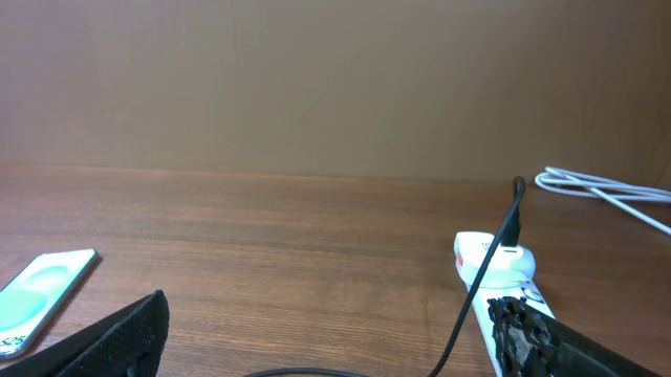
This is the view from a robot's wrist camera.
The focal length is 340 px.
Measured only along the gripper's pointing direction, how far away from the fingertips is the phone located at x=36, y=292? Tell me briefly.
Something like 19.9 centimeters.
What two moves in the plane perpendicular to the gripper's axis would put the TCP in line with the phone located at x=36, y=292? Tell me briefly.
It's 30.9 centimeters left and 17.4 centimeters down.
